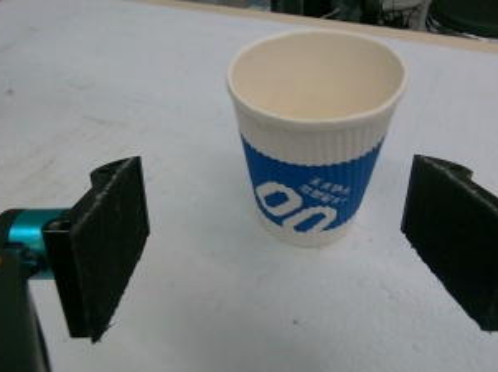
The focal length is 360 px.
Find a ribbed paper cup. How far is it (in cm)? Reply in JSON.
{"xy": [315, 79], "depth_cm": 18.5}
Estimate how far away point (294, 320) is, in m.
0.17
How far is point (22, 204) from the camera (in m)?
0.24
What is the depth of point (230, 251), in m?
0.20
